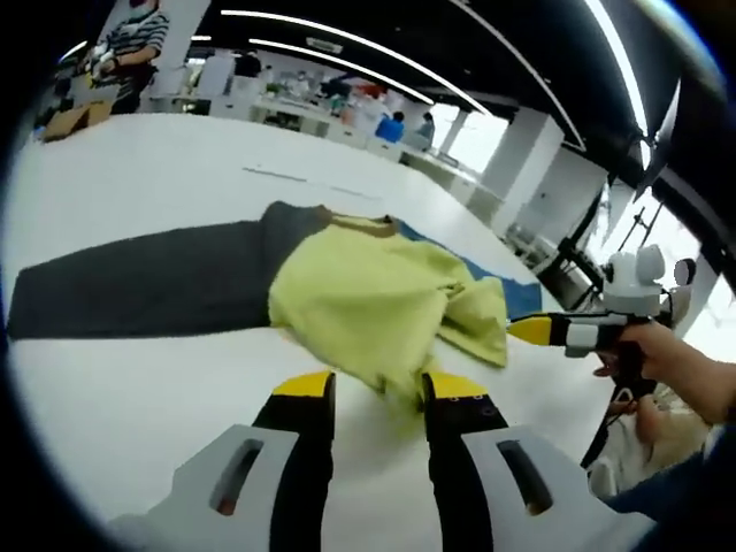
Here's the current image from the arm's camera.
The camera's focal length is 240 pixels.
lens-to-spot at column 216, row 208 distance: 24.8 cm
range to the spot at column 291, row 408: 7.5 cm
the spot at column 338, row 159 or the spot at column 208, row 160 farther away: the spot at column 338, row 159
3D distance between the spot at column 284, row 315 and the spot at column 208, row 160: 39.2 cm
